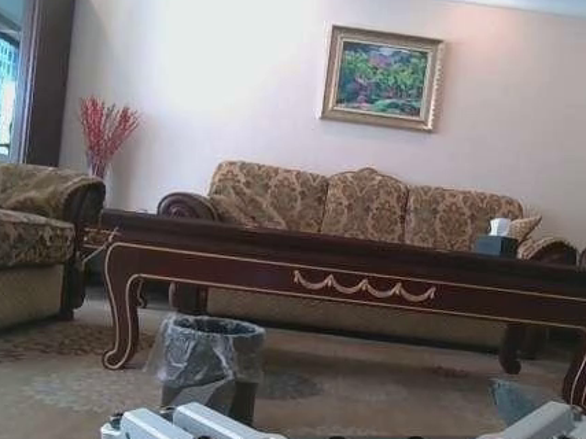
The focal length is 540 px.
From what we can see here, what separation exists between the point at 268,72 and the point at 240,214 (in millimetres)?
1361

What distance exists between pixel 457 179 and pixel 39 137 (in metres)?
2.81

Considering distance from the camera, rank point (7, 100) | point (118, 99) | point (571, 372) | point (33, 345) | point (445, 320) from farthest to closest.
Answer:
point (118, 99) > point (7, 100) > point (445, 320) > point (33, 345) > point (571, 372)

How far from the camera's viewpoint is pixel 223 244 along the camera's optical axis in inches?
68.06

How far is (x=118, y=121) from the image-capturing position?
12.640 ft

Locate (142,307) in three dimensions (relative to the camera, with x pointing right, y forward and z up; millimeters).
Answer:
(-834, 3028, -497)

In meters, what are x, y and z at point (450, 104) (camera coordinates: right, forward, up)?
(1.110, 3.769, 0.802)

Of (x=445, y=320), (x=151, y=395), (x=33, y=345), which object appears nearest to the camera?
(x=151, y=395)

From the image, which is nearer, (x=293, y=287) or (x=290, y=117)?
(x=293, y=287)

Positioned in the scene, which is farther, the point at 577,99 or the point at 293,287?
the point at 577,99

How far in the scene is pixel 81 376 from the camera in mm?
1621

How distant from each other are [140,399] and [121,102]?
2.90 metres

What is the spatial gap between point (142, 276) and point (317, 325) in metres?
1.33

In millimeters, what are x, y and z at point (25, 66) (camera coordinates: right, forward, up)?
(-1653, 3558, 941)

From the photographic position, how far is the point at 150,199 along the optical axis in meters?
3.86

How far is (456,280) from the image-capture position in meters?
1.67

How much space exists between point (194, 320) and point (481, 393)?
1164mm

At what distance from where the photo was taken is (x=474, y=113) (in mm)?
3753

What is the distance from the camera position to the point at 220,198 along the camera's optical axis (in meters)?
3.04

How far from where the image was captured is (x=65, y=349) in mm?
1934

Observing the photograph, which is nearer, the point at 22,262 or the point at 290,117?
the point at 22,262

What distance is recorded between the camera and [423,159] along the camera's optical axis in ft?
12.35

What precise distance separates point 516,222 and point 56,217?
92.07 inches
